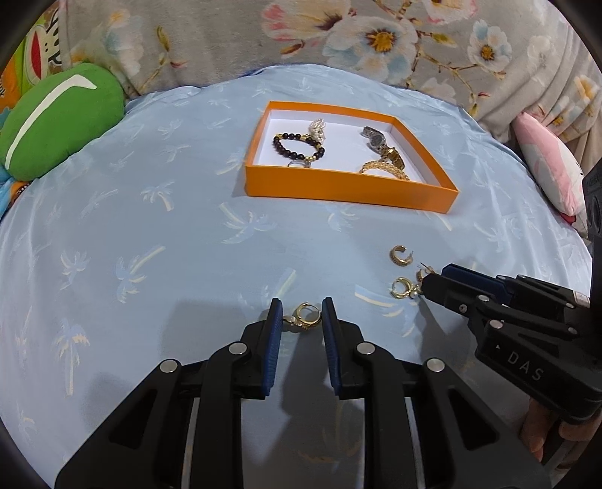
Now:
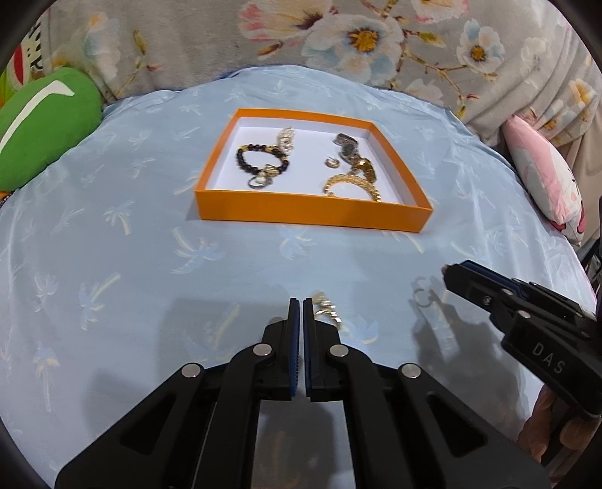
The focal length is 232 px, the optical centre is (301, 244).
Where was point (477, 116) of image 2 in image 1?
[488, 114]
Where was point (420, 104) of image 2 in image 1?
[434, 102]
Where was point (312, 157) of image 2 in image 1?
[343, 147]
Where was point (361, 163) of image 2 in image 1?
[390, 151]
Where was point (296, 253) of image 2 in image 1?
[343, 226]
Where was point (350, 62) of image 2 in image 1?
[369, 61]
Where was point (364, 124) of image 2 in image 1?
[387, 118]
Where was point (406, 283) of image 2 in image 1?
[441, 255]
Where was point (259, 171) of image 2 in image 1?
[297, 156]
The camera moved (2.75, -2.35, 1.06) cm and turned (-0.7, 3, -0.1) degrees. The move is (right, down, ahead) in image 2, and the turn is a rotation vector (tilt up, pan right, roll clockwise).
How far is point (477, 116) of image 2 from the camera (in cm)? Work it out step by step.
In image 1: (488, 114)
Lens distortion: too large to triangulate
Estimated depth ~ 43.5 cm
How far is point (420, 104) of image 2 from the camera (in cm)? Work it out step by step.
In image 1: (434, 102)
Lens distortion: too large to triangulate
Estimated depth ~ 45.6 cm
